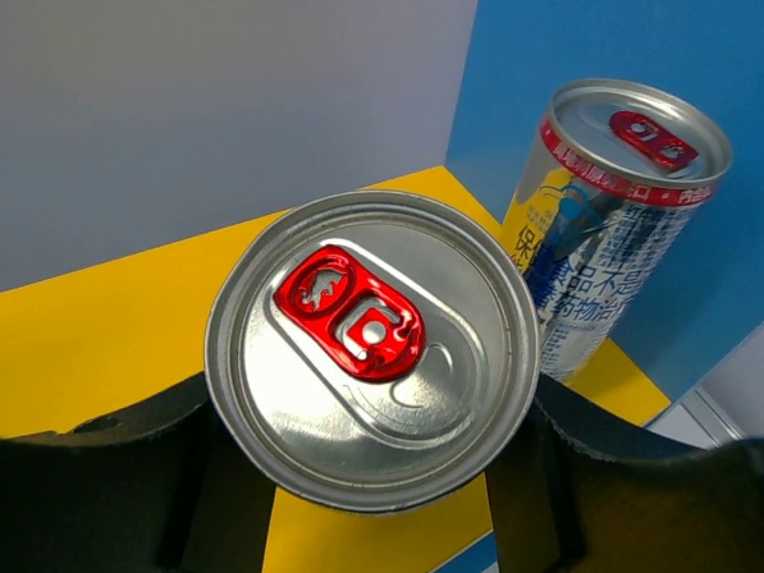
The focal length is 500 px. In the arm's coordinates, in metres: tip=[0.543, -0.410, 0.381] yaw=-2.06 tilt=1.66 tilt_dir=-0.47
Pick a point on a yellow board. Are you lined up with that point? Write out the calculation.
Yellow board: pixel (97, 338)
Spot straight below the gripper: (367, 451)
Offset right in the image ~ -0.124 m
Offset up in the image ~ 0.041 m
Image right, in the arm's axes = (cos(yaw), sin(yaw)) = (cos(-2.06), sin(-2.06)) = (-0.470, -0.883)
Image up, in the arm's axes = (-sin(yaw), cos(yaw)) = (0.883, -0.470)
Move = offset right * image right + offset up * image up = -0.124 * (-0.470, -0.883) + 0.041 * (0.883, -0.470) = (0.094, 0.090) m
Goal = tip + move = (0.543, -0.410) + (0.094, 0.090) = (0.637, -0.320) m
Length of the move = sqrt(0.094**2 + 0.090**2) = 0.130 m
Lined up (within 0.02 m)? 0.130 >= 0.02, so no
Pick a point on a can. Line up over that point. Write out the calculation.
Can: pixel (371, 342)
Spot straight below the gripper: (367, 451)
Offset right in the image ~ -0.006 m
Offset up in the image ~ -0.037 m, ignoring height (the point only appears above the landing spot because of the viewpoint)
Image right, in the arm's axes = (cos(yaw), sin(yaw)) = (cos(-2.06), sin(-2.06)) = (-0.470, -0.883)
Image up, in the arm's axes = (-sin(yaw), cos(yaw)) = (0.883, -0.470)
Move = offset right * image right + offset up * image up = -0.006 * (-0.470, -0.883) + (-0.037) * (0.883, -0.470) = (-0.030, 0.023) m
Goal = tip + move = (0.543, -0.410) + (-0.030, 0.023) = (0.513, -0.387) m
Length of the move = sqrt((-0.030)**2 + 0.023**2) = 0.038 m
Lined up before the move (within 0.02 m)? 0.038 >= 0.02, so no
